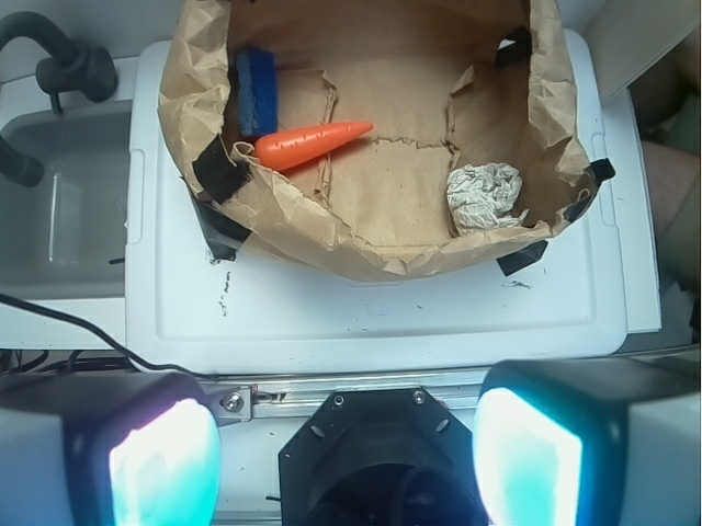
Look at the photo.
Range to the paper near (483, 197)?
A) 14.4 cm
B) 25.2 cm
B
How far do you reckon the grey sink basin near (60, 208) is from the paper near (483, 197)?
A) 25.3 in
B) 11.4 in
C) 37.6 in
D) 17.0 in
D
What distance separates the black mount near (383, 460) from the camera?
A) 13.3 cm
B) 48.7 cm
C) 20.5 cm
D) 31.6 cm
C
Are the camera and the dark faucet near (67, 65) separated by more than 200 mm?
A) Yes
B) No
A
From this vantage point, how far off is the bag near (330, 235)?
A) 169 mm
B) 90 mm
A
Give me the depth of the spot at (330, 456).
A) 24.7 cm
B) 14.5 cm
A
